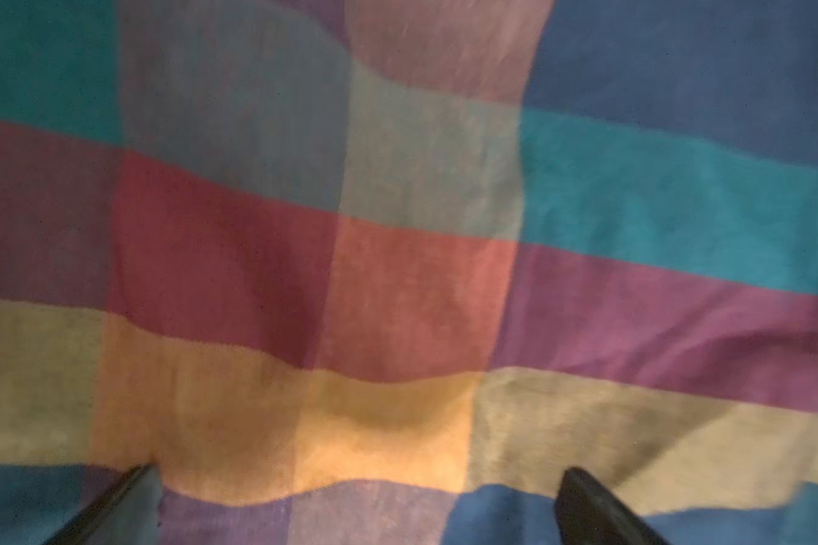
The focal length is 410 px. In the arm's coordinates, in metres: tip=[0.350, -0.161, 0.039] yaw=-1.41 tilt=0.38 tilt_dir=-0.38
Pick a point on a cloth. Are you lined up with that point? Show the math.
Cloth: pixel (370, 210)
Where the gripper would land: (339, 448)
Offset right in the picture ≈ 0.009 m
Offset up in the picture ≈ 0.060 m
Picture right, in the arm's axes = (cos(yaw), sin(yaw)) = (cos(-1.41), sin(-1.41)) = (0.160, -0.987)
Picture up, in the arm's axes = (-sin(yaw), cos(yaw)) = (0.987, 0.160)
Move = offset right × picture right + offset up × picture up = 0.009 × (0.160, -0.987) + 0.060 × (0.987, 0.160) = (0.061, 0.001) m
Goal = tip + move = (0.350, -0.161) + (0.061, 0.001) = (0.411, -0.160) m
Distance to move = √(0.061² + 0.001²) = 0.061 m
Lined up (within 0.02 m)? 0.061 ≥ 0.02, so no
